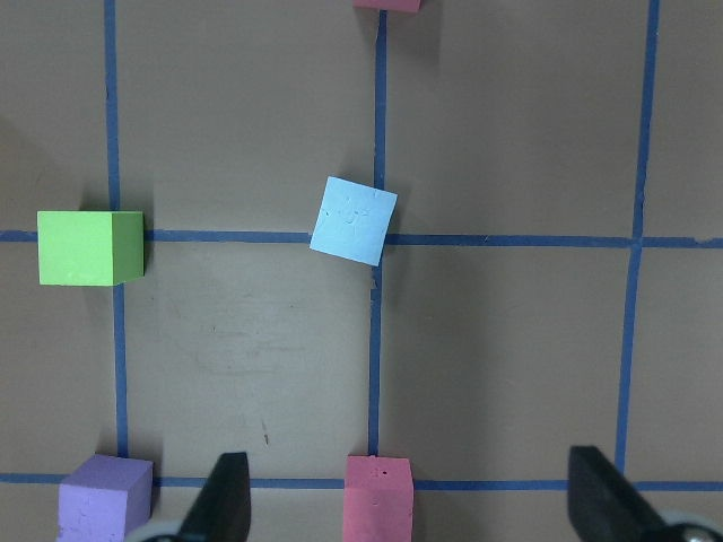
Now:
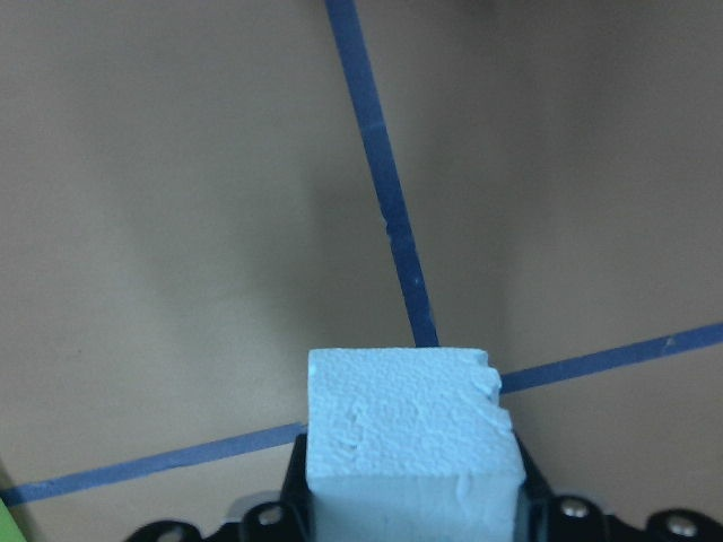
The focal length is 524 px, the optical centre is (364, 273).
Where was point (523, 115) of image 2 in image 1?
[442, 117]
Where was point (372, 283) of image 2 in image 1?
[361, 173]
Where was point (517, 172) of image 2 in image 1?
[436, 140]
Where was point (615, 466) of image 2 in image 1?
[455, 305]
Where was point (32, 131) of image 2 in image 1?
[240, 65]
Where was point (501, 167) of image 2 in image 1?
[429, 136]
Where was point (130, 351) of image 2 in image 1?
[240, 174]
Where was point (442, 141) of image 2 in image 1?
[407, 118]
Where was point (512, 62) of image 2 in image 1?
[442, 94]
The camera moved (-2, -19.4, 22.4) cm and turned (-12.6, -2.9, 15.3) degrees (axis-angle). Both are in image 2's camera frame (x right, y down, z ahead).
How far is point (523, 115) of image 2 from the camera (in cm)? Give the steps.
Same point in image 1: (442, 117)
Lens distortion: small
Without the rotation = (442, 117) rotated by (12.6, 2.9, -15.3) degrees = (413, -41)
Shift in y = -41 - 115 = -156 px
Pixels from centre = -41 - 273 = -314 px
Depth = (focal length · move down - pixels from centre · move ahead) / shift = (524 · (-19.4) - (-314) · 22.4) / (-156) = (-10165.6 - (-7033.6)) / (-156) = -3132 / (-156) = 20.1 cm
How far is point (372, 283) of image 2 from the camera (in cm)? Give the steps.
Same point in image 1: (361, 173)
Lens distortion: small
Without the rotation = (361, 173) rotated by (12.6, 2.9, -15.3) degrees = (344, 49)
Shift in y = 49 - 283 = -234 px
Pixels from centre = 49 - 273 = -224 px
Depth = (focal length · move down - pixels from centre · move ahead) / shift = (524 · (-19.4) - (-224) · 22.4) / (-234) = (-10165.6 - (-5017.6)) / (-234) = -5148 / (-234) = 22.0 cm
